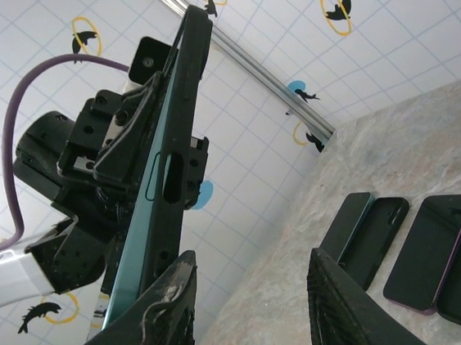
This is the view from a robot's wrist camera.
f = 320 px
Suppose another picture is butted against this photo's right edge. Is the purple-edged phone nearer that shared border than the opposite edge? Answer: yes
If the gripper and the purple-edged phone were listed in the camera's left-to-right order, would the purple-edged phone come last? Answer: yes
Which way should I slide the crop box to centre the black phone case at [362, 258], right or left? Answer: right
